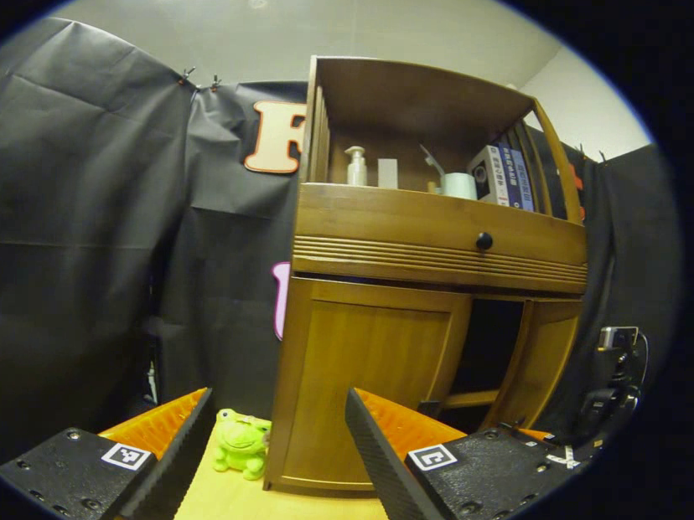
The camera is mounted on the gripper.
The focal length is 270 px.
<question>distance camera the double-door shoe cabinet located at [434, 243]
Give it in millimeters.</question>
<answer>364 millimeters</answer>
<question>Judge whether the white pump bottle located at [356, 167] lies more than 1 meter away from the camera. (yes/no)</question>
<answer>No</answer>
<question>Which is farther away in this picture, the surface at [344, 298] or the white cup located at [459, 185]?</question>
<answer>The white cup located at [459, 185]</answer>
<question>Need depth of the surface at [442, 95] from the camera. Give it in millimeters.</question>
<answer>576 millimeters</answer>
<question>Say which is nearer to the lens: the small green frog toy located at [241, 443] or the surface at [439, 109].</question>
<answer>The small green frog toy located at [241, 443]</answer>
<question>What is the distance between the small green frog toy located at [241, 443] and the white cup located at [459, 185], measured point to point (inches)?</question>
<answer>30.8 inches</answer>
